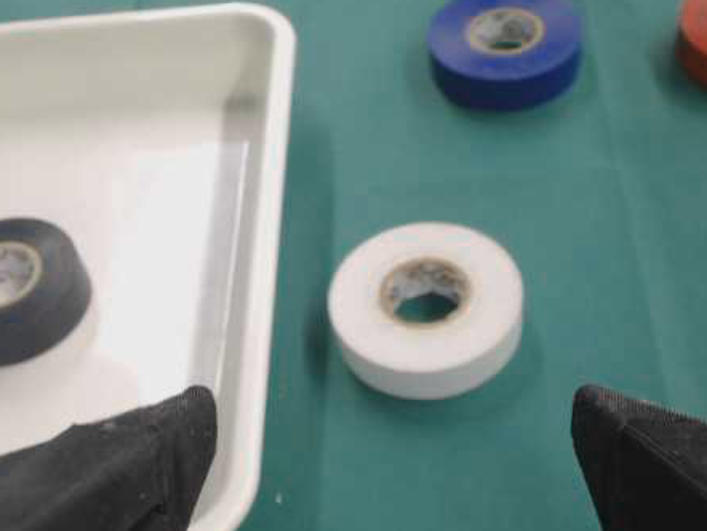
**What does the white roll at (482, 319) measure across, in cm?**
7.4cm.

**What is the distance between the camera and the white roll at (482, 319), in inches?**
15.2in.

